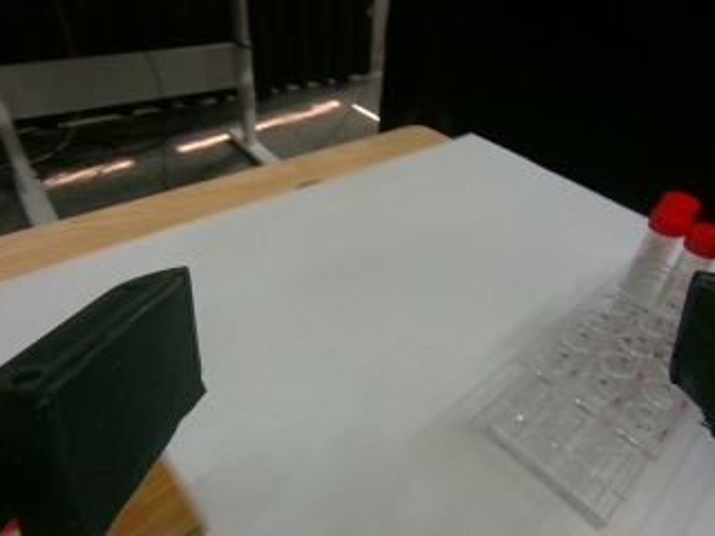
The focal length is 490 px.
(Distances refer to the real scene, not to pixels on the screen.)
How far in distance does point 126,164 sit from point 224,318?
1.66 metres

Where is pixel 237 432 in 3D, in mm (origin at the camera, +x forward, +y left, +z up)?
(289, 70, -97)

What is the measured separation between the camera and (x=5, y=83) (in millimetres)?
1423

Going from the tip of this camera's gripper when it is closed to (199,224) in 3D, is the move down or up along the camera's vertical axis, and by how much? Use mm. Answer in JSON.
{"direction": "up", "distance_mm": 48}

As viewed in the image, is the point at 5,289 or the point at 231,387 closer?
the point at 231,387

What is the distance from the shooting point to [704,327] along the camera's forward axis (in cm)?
7.6

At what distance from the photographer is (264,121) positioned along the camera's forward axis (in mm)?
2165

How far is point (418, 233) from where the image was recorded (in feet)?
1.53

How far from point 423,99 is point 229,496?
58.66 inches

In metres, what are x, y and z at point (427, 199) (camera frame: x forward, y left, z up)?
(0.514, -0.076, 0.072)

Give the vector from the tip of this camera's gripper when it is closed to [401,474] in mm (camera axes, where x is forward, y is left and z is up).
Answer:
(161, -8, -109)

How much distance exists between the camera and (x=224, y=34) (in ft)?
6.92

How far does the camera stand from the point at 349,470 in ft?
0.90

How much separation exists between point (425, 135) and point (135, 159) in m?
1.45

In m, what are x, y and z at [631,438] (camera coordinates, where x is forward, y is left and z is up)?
(0.215, -0.127, -0.079)

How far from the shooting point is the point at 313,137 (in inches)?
81.38

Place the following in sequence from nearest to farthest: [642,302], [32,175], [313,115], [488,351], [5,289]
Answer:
1. [642,302]
2. [488,351]
3. [5,289]
4. [32,175]
5. [313,115]

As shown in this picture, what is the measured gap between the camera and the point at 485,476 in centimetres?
27.3

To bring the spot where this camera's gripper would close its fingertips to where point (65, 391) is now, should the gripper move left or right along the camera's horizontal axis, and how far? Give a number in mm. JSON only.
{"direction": "left", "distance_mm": 52}

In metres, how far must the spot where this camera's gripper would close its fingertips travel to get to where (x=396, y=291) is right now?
0.28

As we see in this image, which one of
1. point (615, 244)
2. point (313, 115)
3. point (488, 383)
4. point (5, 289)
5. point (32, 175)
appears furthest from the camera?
point (313, 115)

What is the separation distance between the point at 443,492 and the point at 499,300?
17.6 cm

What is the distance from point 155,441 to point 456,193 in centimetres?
48.6

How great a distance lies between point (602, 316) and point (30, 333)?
1.226 ft

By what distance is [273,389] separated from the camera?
31.5cm

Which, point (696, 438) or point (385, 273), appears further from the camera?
point (385, 273)

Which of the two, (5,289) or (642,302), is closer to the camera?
(642,302)
